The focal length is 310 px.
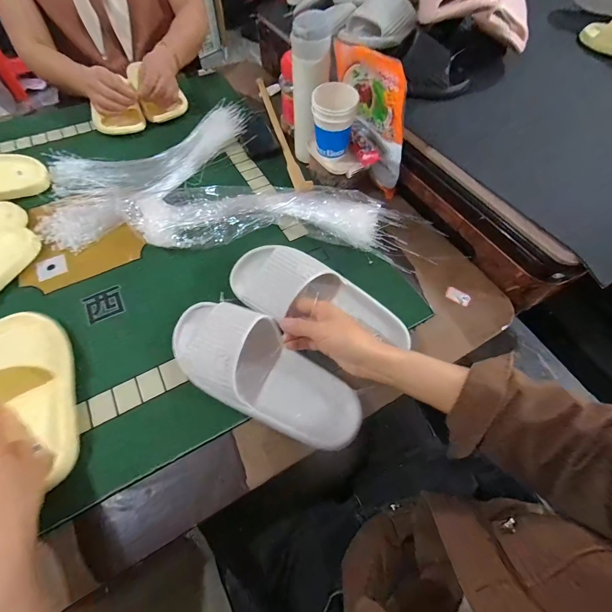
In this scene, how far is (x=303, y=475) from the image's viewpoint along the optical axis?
0.46 meters

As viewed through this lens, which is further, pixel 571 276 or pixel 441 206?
pixel 441 206

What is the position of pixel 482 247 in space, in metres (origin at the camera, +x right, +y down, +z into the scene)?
(0.286, -0.095, 0.499)

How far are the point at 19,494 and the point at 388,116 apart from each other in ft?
2.17

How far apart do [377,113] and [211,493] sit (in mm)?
590

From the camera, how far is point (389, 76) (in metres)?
0.43

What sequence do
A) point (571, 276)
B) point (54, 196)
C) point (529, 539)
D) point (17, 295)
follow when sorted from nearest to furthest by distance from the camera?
point (529, 539) < point (571, 276) < point (17, 295) < point (54, 196)

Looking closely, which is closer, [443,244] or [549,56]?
[443,244]

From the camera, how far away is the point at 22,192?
1.915 ft

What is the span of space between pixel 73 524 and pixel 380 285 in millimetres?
497

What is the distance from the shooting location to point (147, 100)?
701mm

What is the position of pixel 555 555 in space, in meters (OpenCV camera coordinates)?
(0.187, 0.187, 0.231)

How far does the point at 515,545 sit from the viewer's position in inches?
10.09

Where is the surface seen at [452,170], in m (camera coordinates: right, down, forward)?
(0.236, -0.218, 0.498)

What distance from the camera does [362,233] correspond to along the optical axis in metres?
0.51

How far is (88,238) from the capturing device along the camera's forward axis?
1.776 feet

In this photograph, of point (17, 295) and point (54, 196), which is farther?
point (54, 196)

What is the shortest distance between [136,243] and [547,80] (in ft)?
3.56

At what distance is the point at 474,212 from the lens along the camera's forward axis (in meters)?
0.48

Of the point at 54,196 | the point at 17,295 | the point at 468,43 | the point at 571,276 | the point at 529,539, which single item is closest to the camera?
the point at 529,539

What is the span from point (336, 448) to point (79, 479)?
11.46 inches

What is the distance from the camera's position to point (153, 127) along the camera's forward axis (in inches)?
30.83

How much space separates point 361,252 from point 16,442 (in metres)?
0.51
